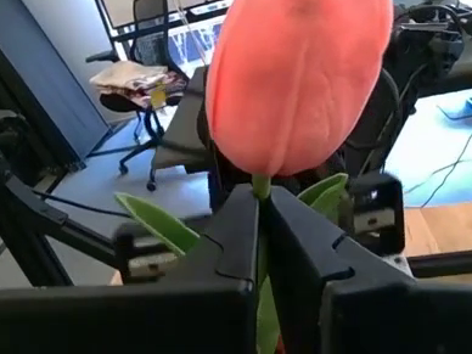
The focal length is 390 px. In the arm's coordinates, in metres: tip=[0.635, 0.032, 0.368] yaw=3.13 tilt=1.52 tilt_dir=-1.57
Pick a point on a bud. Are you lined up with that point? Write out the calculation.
Bud: pixel (297, 50)
Going straight down, the gripper lands at: (269, 201)
Offset right in the image ≈ 0.014 m
Offset up in the image ≈ -0.004 m
Image right, in the arm's axes = (cos(yaw), sin(yaw)) = (cos(3.13), sin(3.13)) = (-1.000, 0.012)
Image up, in the arm's axes = (-sin(yaw), cos(yaw)) = (-0.012, -1.000)
Move = offset right × image right + offset up × image up = 0.014 × (-1.000, 0.012) + (-0.004) × (-0.012, -1.000) = (-0.014, 0.004) m
Target = tip + move = (0.635, 0.032) + (-0.014, 0.004) = (0.621, 0.036) m
Distance to move = √((-0.014)² + 0.004²) = 0.015 m
Lined up (within 0.02 m)? 0.015 < 0.02, so yes
